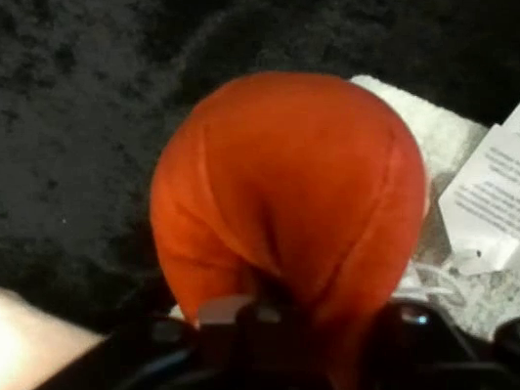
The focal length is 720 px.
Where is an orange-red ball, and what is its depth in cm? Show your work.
Position in the image: (289, 173)
Edges: (152, 187), (405, 269)
Size in pixels = √((405 - 152)² + (269 - 187)²) = 266 px
True size ≈ 5.6 cm
Depth = focal length × true size / size in pixels = 720 × 5.6 / 266 = 15.2 cm
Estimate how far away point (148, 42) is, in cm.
20.7
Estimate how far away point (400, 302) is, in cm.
13.5
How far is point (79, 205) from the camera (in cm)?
22.8
